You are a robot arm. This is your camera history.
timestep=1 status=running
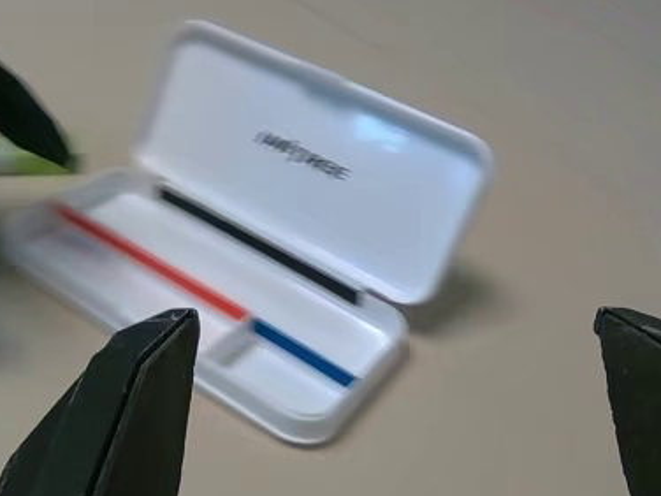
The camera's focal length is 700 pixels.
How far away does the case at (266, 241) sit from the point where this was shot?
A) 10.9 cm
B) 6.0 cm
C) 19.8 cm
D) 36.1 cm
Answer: D
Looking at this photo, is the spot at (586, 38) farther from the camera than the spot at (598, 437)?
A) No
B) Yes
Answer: B
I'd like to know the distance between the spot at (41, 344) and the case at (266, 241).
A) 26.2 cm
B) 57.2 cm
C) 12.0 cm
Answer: C
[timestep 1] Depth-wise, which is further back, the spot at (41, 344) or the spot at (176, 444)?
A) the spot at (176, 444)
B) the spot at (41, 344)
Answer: B
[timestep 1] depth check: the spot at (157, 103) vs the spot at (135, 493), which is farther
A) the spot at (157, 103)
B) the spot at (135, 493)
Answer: A
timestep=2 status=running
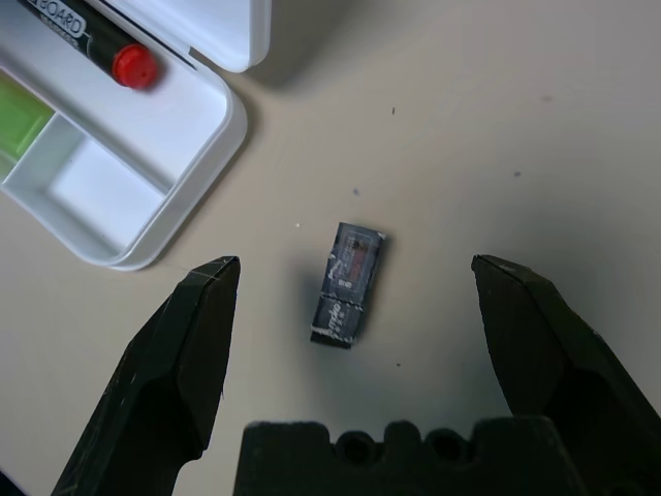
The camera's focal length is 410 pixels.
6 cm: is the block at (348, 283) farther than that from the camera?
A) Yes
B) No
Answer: A
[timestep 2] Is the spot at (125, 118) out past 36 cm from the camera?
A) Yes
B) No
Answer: B
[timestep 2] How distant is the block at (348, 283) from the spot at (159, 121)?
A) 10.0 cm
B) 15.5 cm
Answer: A
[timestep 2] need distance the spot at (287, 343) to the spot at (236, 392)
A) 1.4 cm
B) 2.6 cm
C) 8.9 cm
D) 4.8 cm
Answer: B
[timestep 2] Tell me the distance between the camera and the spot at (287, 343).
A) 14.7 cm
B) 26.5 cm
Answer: A
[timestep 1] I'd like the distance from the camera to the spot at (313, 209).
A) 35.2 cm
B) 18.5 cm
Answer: A
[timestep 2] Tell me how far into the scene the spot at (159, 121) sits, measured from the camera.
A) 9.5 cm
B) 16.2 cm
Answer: B
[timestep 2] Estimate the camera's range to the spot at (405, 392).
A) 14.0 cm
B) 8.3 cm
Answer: A
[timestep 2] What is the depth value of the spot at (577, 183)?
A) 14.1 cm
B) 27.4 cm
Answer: A
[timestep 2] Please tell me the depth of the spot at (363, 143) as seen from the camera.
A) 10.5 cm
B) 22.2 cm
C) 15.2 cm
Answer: C
